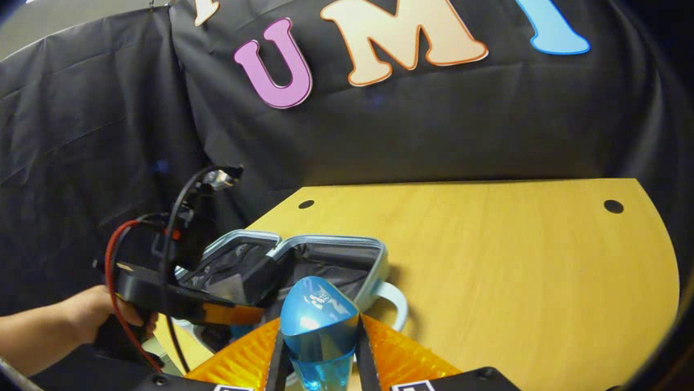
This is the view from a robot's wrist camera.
### I'm wondering how far the spot at [519, 145] is from the spot at [319, 38]. [mm]
624mm

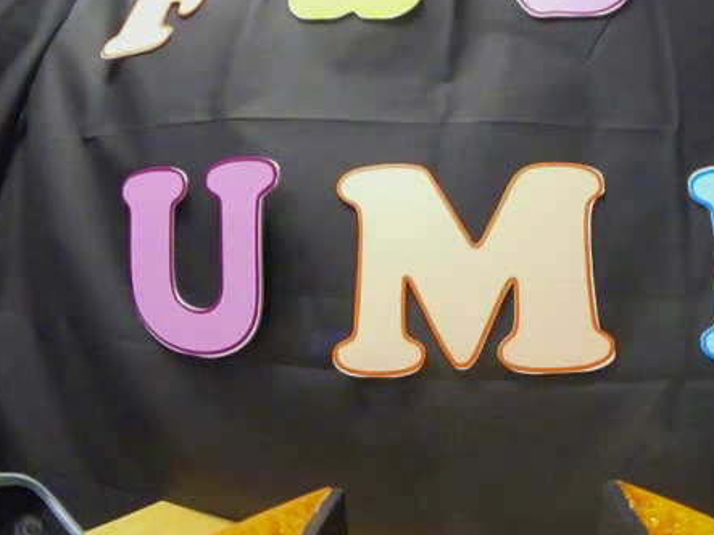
### I'm wondering how far the spot at [709, 187] is from the spot at [390, 91]. [mm]
482mm

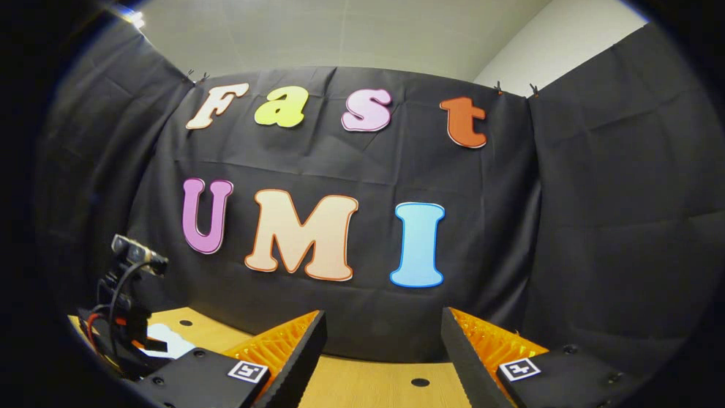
### I'm wondering how far the spot at [565, 94] is from the spot at [560, 317]. [mm]
1001mm

